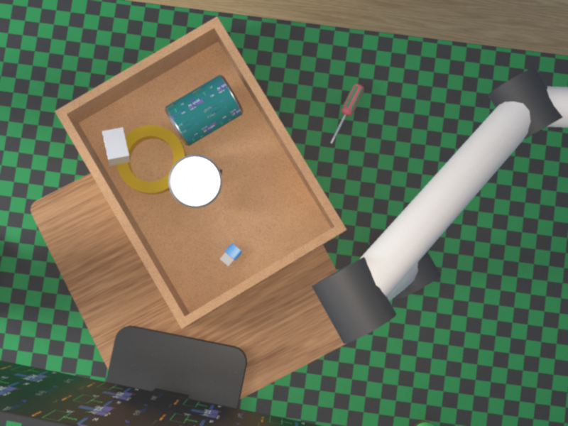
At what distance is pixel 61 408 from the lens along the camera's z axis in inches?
37.10

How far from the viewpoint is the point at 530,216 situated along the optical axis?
4.295 ft

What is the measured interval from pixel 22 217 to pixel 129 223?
209mm

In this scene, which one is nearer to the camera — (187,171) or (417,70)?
(187,171)

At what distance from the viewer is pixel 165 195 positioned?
1.312 meters

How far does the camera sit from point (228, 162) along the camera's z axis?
131.6 centimetres

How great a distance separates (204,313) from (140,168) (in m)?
0.274

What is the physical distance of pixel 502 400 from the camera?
128.4 cm

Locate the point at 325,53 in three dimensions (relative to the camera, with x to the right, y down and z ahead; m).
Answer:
(0.070, -0.270, 1.334)

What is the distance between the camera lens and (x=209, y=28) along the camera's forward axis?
4.140 feet

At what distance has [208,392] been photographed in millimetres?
1277

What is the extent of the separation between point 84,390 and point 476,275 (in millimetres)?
646

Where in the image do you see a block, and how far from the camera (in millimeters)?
(116, 146), 1246 millimeters

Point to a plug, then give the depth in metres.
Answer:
(231, 254), 1.290 metres

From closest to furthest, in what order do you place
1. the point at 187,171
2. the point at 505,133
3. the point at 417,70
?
1. the point at 505,133
2. the point at 187,171
3. the point at 417,70

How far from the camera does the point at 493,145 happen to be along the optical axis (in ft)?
3.386

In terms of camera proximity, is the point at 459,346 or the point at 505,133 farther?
the point at 459,346

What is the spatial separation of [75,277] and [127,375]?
183 millimetres

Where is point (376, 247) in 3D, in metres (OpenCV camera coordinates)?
(0.114, 0.042, 0.965)
